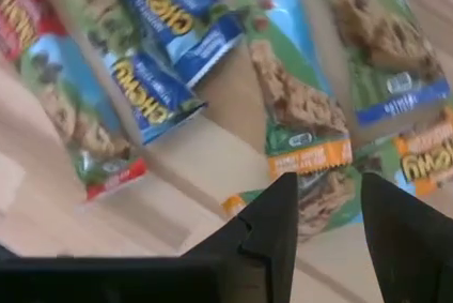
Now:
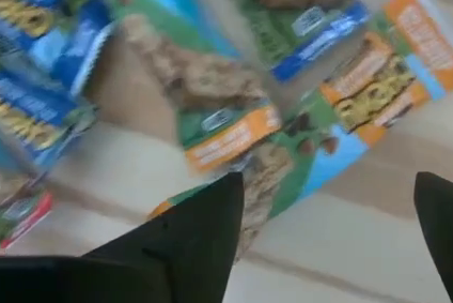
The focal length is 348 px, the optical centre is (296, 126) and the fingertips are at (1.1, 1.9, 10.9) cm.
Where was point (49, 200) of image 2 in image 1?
[141, 166]
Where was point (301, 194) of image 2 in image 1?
[352, 220]
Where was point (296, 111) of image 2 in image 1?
[370, 153]
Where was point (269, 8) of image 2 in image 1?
[373, 66]
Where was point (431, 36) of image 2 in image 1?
out of view
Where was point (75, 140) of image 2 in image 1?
[181, 125]
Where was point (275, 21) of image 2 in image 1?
[374, 77]
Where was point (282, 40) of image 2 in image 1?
[374, 92]
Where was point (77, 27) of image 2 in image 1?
[207, 34]
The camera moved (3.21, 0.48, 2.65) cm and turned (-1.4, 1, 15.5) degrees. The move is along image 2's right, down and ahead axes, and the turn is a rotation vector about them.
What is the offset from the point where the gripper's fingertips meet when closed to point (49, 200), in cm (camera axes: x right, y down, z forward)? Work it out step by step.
Same point in image 1: (141, 166)
Lens distortion: small
Corrected for the turn = (141, 166) rotated by (1.4, -1, -15.5) degrees = (150, 199)
Shift in x = 150 - 49 = 101 px
Pixels from centre = 150 - 296 = -146 px
Depth = (focal length * move right - pixels from centre * move ahead) / shift = (348 * 3.21 - (-146) * 2.65) / 101 = (1117.08 - (-386.9)) / 101 = 1503.98 / 101 = 14.9 cm
Right of the camera ~ -10.7 cm
Down from the camera ~ 3.2 cm
Offset = (right, down, depth) - fingertips = (-10.7, 3.2, 14.9) - (1.1, 1.9, 10.9) = (-11.8, 1.3, 4.0) cm
Between the fingers? no
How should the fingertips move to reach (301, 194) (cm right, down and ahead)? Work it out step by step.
Same point in image 1: (352, 220)
Lens distortion: small
Corrected for the turn = (352, 220) rotated by (1.4, -1, -15.5) degrees = (367, 193)
Shift in x = 367 - 301 = 66 px
Pixels from centre = 367 - 296 = 71 px
Depth = (focal length * move right - pixels from centre * move ahead) / shift = (348 * 3.21 - 71 * 2.65) / 66 = (1117.08 - 188.15) / 66 = 928.93 / 66 = 14.1 cm
Right of the camera = (x - centre x) * depth / focal length = (301 - 296) * 14.1 / 348 = 0.2 cm
Down from the camera = (y - centre y) * depth / focal length = (194 - 126) * 14.1 / 348 = 2.8 cm
Offset = (right, down, depth) - fingertips = (0.2, 2.8, 14.1) - (1.1, 1.9, 10.9) = (-0.9, 0.9, 3.2) cm
Between the fingers? no
